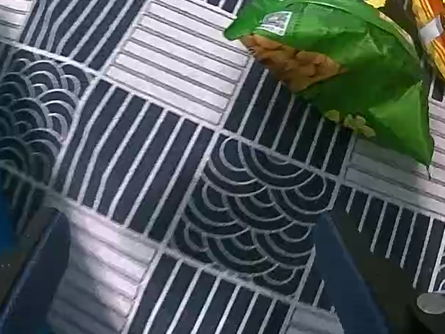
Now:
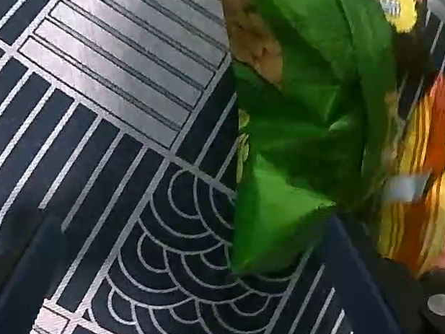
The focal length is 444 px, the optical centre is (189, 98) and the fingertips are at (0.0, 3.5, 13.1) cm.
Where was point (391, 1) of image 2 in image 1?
out of view
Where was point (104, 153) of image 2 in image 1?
[171, 133]
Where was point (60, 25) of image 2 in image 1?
[131, 55]
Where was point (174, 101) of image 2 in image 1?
[216, 93]
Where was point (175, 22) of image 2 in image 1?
[210, 41]
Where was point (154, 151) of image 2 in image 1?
[207, 127]
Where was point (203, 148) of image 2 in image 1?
[243, 121]
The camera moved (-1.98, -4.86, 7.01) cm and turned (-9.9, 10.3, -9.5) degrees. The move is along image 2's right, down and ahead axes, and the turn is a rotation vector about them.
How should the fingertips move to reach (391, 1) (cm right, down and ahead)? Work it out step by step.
In image 1: out of view, so can't triangulate
Estimated depth ~ 18.2 cm
Right of the camera ~ 9.1 cm
Down from the camera ~ -4.4 cm
Offset = (right, down, depth) - fingertips = (9.1, -4.4, 18.2) - (0.0, 3.5, 13.1) = (9.1, -7.9, 5.1) cm
Would closing now pinch that exact spot? no
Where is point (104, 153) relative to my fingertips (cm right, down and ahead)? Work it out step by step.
In image 1: (171, 133)
Lens distortion: small
With the camera's turn undone = (171, 133) rotated by (9.9, -10.3, 9.5) degrees = (90, 46)
Disparity in y = 46 - 153 = -107 px
Pixels from centre = 46 - 98 = -52 px
Depth = (focal length * move down - pixels from centre * move ahead) / disparity = (444 * (-4.86) - (-52) * 7.01) / (-107) = (-2157.84 - (-364.52)) / (-107) = -1793.32 / (-107) = 16.8 cm
Right of the camera = (x - centre x) * depth / focal length = (104 - 189) * 16.8 / 444 = -3.2 cm
Down from the camera = (y - centre y) * depth / focal length = (153 - 98) * 16.8 / 444 = 2.1 cm
Offset = (right, down, depth) - fingertips = (-3.2, 2.1, 16.8) - (0.0, 3.5, 13.1) = (-3.2, -1.4, 3.7) cm
Would closing now pinch that exact spot? no
